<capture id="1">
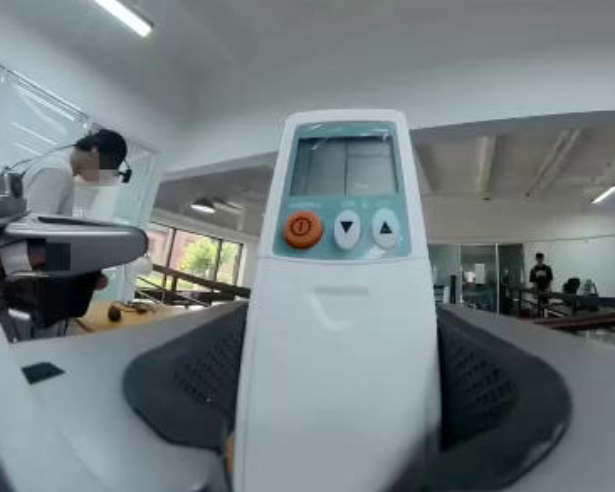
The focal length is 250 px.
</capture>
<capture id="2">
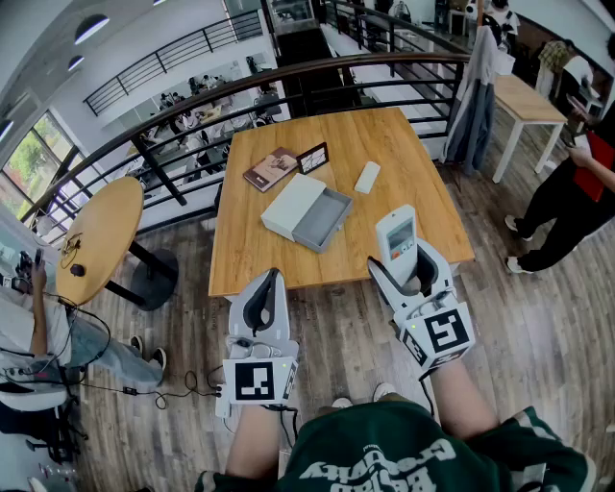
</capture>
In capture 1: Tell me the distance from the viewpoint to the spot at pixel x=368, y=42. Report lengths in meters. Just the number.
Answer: 1.71
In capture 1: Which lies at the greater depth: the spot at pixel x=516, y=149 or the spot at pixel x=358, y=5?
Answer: spot at pixel x=516, y=149
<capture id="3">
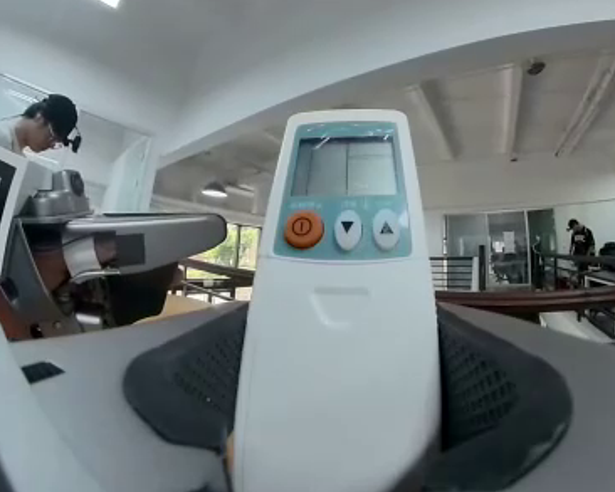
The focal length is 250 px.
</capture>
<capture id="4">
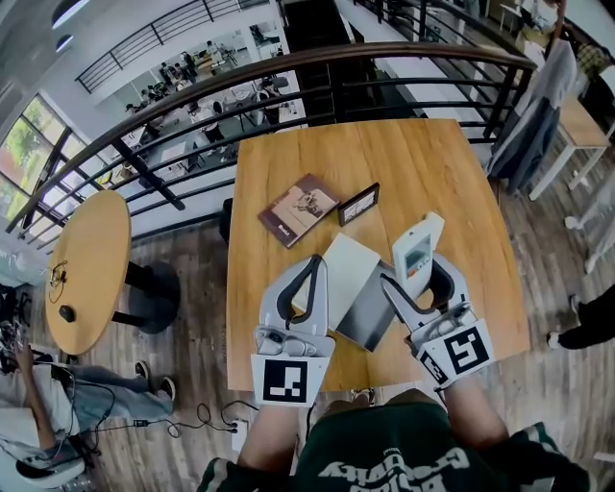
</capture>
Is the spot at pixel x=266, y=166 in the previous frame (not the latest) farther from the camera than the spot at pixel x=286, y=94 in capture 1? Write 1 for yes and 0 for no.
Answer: 1
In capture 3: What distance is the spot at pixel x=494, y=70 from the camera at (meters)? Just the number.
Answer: 2.40
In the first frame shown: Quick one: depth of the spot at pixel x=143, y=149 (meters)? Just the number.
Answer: 2.92
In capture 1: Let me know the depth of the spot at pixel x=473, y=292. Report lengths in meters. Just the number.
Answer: 6.08
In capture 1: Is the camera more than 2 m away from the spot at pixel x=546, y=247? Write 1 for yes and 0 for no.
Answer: 1
